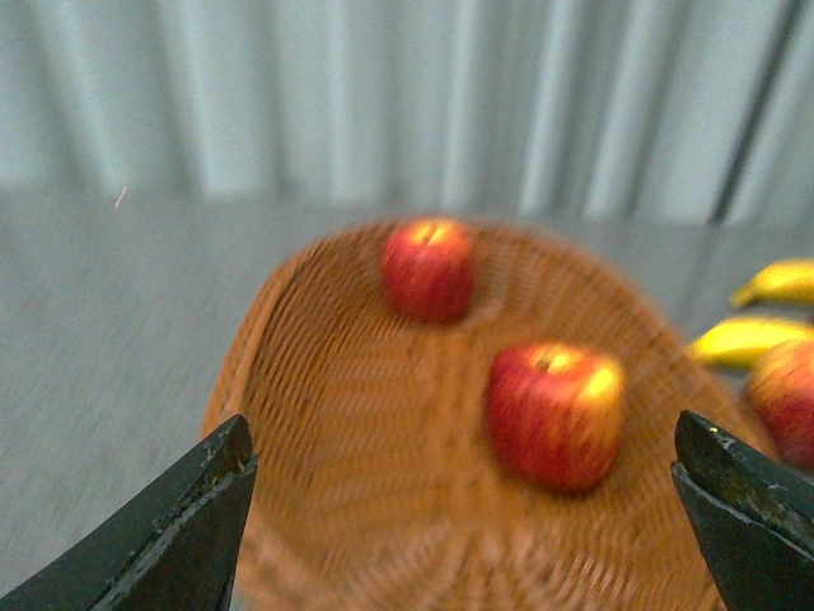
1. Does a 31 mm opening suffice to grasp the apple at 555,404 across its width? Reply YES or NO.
NO
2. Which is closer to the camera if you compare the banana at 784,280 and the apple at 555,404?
apple
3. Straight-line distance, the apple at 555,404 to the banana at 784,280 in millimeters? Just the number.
358
